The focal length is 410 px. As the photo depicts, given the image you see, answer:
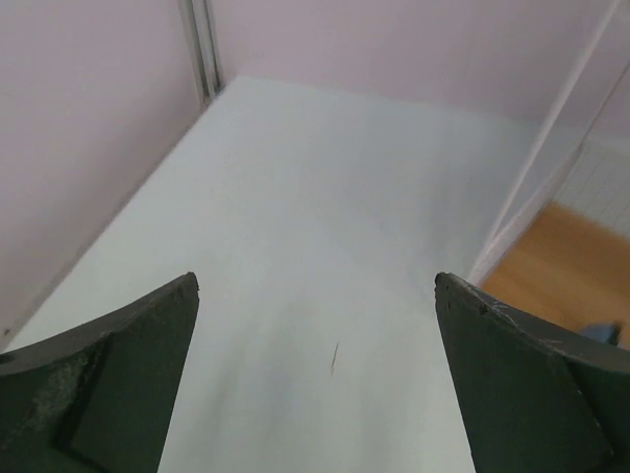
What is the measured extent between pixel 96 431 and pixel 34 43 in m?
0.374

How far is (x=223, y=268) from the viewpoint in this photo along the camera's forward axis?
0.362 metres

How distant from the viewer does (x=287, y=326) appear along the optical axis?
0.324 meters

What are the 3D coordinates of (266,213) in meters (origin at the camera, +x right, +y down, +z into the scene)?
(-0.048, -0.023, 0.408)

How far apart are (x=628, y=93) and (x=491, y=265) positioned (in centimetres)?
31.3

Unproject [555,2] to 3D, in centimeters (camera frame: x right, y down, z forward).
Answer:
(25.7, -25.0, 42.8)

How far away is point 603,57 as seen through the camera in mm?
452

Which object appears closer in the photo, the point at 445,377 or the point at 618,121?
the point at 445,377

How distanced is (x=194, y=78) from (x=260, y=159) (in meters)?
0.207

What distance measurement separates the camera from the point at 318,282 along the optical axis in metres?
0.353

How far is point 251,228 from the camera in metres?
0.395

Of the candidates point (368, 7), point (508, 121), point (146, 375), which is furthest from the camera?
point (508, 121)

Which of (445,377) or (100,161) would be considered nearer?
(445,377)

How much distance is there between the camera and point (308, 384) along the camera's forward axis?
293 millimetres

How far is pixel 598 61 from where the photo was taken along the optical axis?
1.494ft

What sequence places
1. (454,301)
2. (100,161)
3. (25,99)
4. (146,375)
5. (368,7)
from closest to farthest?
(146,375), (454,301), (25,99), (100,161), (368,7)

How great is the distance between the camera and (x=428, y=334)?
0.321m

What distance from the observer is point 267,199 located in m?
0.421

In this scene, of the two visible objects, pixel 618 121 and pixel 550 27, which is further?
pixel 618 121

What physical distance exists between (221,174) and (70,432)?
0.391 metres

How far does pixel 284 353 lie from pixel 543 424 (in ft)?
0.812

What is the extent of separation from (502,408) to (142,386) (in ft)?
0.291

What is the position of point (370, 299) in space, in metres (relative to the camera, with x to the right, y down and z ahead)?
(0.047, 0.053, 0.343)
